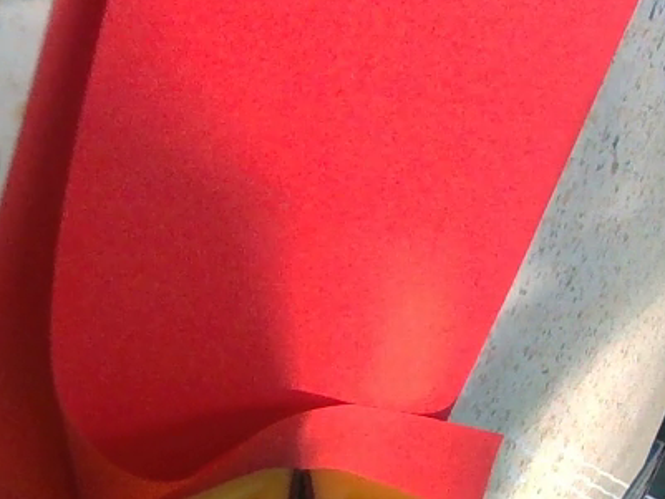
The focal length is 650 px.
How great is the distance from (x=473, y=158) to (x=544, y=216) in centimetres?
4.7

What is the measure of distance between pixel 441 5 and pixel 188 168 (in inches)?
1.72

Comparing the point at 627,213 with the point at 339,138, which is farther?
the point at 627,213

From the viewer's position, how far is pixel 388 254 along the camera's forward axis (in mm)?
97

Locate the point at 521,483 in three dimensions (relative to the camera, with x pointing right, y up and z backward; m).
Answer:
(0.064, -0.079, -0.221)

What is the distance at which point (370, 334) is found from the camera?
10.1cm

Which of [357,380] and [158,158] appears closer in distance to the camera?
[158,158]

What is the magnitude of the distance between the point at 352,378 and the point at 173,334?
3.9 centimetres

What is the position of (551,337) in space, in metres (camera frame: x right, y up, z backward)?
(0.062, -0.025, -0.187)

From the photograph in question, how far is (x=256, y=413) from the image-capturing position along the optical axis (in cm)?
8.4

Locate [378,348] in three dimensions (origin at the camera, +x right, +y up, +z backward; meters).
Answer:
(0.007, -0.016, -0.104)

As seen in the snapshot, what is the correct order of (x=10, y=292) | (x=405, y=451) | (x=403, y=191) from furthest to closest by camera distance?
(x=405, y=451)
(x=403, y=191)
(x=10, y=292)

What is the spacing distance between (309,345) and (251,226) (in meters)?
0.023

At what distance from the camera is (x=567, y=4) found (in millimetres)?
116

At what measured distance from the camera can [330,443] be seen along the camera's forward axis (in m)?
0.101

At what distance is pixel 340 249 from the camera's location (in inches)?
3.44

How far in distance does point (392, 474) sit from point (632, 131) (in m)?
0.116

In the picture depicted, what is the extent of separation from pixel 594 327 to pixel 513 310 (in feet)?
0.283

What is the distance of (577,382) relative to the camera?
235 mm

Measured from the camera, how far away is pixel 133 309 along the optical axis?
0.064m

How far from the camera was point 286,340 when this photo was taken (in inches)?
3.33

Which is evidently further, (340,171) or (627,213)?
(627,213)

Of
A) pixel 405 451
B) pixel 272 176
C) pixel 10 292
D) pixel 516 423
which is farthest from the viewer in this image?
pixel 516 423
